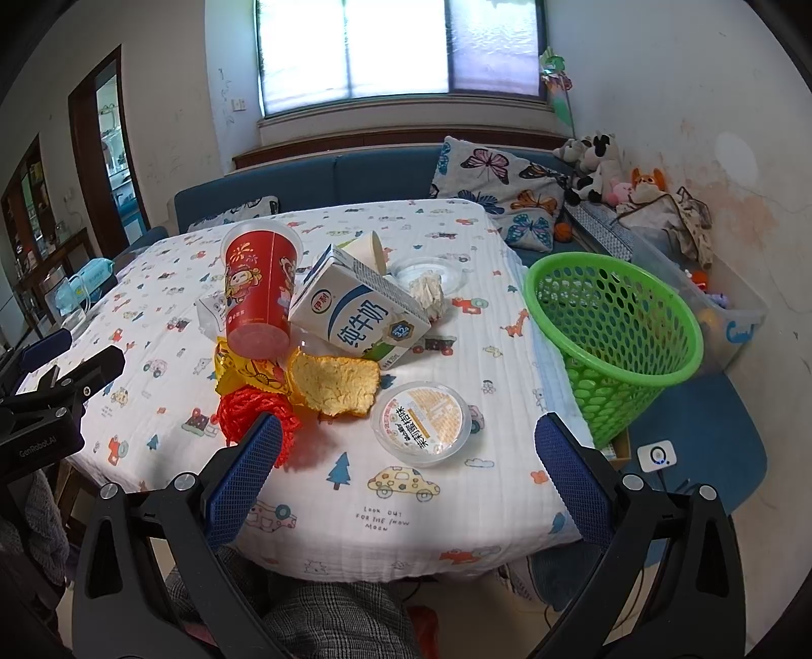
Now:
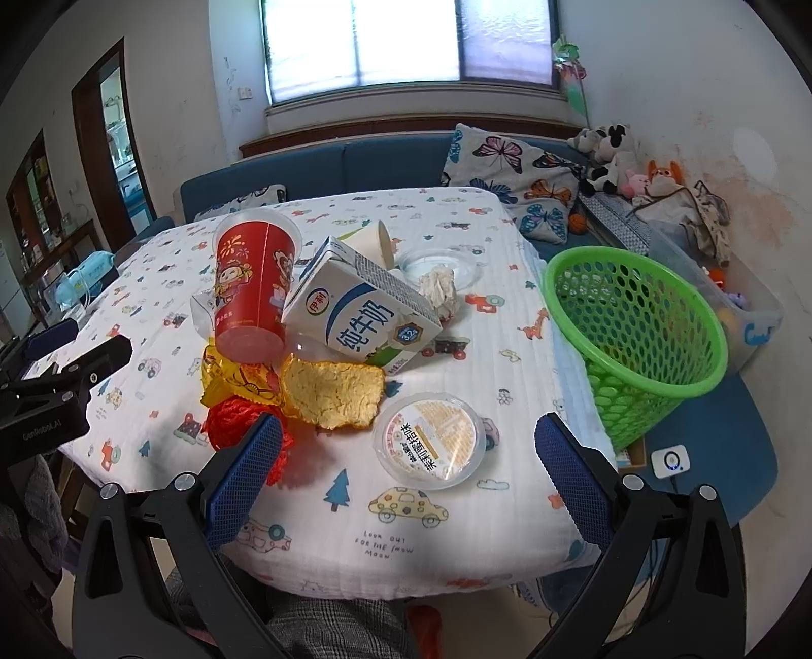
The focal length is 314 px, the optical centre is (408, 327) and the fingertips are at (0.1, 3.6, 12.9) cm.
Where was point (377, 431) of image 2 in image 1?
[375, 415]
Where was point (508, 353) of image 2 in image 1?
[491, 349]
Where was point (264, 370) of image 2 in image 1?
[270, 365]
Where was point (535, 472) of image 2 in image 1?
[518, 453]
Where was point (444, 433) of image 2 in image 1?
[434, 416]
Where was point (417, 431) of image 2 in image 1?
[410, 414]
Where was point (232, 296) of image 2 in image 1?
[243, 296]
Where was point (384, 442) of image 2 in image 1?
[381, 423]
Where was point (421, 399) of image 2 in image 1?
[413, 387]
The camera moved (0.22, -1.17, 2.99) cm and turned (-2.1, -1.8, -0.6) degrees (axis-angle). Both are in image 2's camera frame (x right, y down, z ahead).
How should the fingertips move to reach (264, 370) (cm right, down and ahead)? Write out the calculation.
Match in image 1: (270, 365)
Lens distortion: too large to triangulate
Depth by eye: about 22.6 cm
Right of the camera: about -11.3 cm
Down from the camera: about 3.4 cm
From the fingertips = (right, down, depth) - fingertips = (-11.3, 3.4, 22.6) - (0.1, 3.6, 12.9) = (-11.4, -0.2, 9.7) cm
Would the fingertips close on that exact spot? no
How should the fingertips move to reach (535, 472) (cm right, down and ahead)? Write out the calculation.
Match in image 1: (518, 453)
Lens distortion: too large to triangulate
Depth by eye: about 19.0 cm
Right of the camera: about 8.9 cm
Down from the camera: about 10.2 cm
From the fingertips = (right, down, depth) - fingertips = (8.9, 10.2, 19.0) - (0.1, 3.6, 12.9) = (8.8, 6.6, 6.1) cm
Would the fingertips close on that exact spot? no
